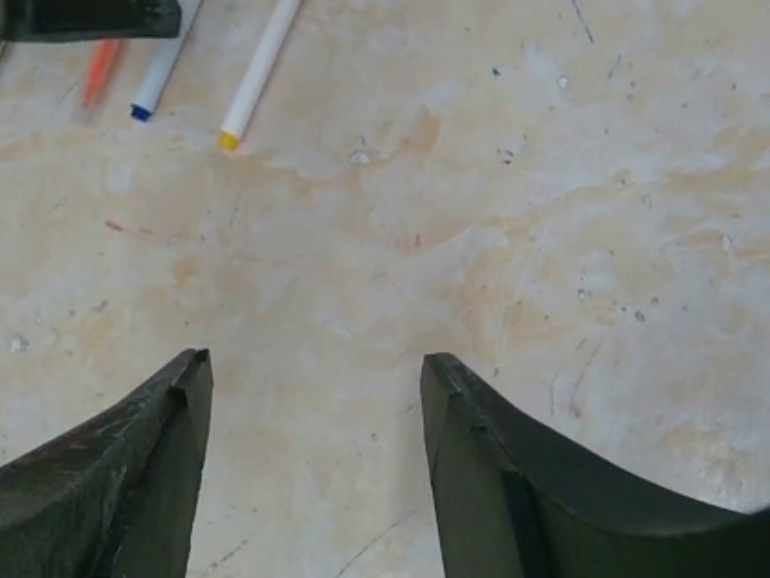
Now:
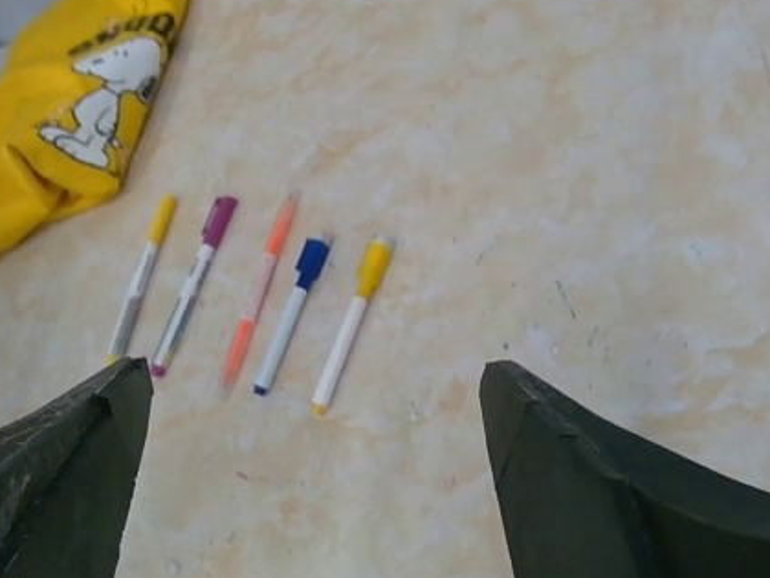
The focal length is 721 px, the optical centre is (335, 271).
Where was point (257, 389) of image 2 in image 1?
[137, 113]
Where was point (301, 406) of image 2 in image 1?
[202, 137]
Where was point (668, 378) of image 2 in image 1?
[707, 126]
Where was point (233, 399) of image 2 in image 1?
[99, 124]
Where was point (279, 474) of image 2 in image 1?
[170, 225]
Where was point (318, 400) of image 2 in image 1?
[228, 131]
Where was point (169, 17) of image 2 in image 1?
out of view
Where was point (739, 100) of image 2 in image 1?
out of view
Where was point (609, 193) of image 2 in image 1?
out of view
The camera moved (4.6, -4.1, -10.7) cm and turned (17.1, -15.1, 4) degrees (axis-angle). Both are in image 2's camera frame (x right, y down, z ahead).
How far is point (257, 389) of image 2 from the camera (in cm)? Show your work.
Same point in image 1: (137, 113)
Lens distortion: small
Without the rotation = (137, 113) rotated by (-17.1, 15.1, -4) degrees = (332, 340)
Disparity in x = 332 - 257 = 75 px
Pixels from centre = 332 - 335 = -3 px
Depth = (focal length · move right - pixels from centre · move ahead) / disparity = (721 · 4.6 - (-3) · (-10.7)) / 75 = (3316.6 - 32.1) / 75 = 3284.5 / 75 = 43.8 cm
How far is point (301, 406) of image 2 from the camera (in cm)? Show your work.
Same point in image 1: (202, 137)
Lens distortion: small
Without the rotation = (202, 137) rotated by (-17.1, 15.1, -4) degrees = (394, 358)
Disparity in x = 394 - 301 = 93 px
Pixels from centre = 394 - 335 = 59 px
Depth = (focal length · move right - pixels from centre · move ahead) / disparity = (721 · 4.6 - 59 · (-10.7)) / 93 = (3316.6 - (-631.3)) / 93 = 3947.9 / 93 = 42.5 cm
